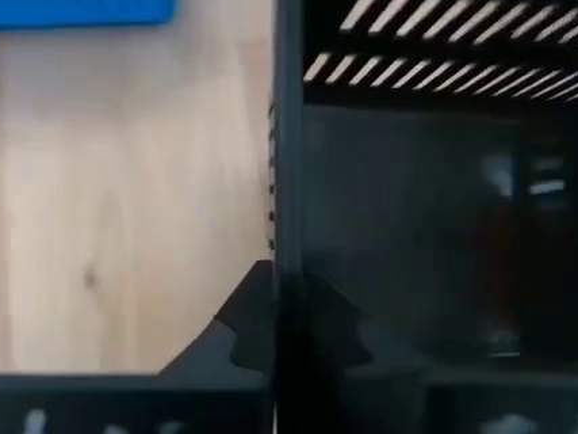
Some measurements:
Query: Depth reading at point 255,38? Round it.
Result: Around 17 centimeters.
Query: how far apart point 118,170 and point 121,285
Round it.
Result: Around 4 centimeters.
Query: At what distance from the camera does point 121,285 appear? Round it.
Result: Around 15 centimeters.
Query: Find the depth of point 118,170. Round it.
Result: Around 16 centimeters.
Query: distance camera point 42,63
Round it.
Result: Around 16 centimeters.
Query: How much distance separates the camera from point 179,182? Round it.
Result: Around 16 centimeters.
Query: Give me the depth of point 76,250. Round it.
Result: Around 15 centimeters.
Query: Please estimate how far point 255,38 lies from point 76,250. Round it.
Result: Around 11 centimeters.
